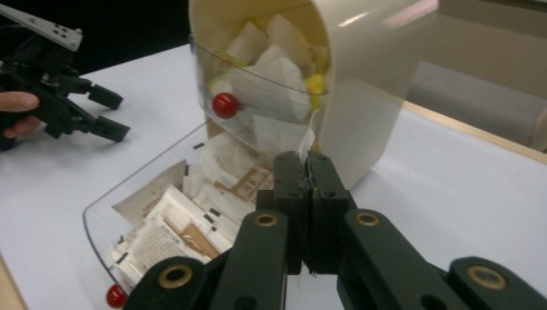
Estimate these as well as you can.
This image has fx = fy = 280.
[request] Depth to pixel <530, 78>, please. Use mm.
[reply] 1107
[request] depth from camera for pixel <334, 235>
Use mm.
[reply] 78
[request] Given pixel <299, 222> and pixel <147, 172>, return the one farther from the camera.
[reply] pixel <147, 172>
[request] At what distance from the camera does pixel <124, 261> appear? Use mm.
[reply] 202
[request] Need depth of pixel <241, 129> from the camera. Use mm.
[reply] 195
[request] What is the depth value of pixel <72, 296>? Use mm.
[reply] 215
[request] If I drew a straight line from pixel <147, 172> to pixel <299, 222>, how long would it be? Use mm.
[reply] 188
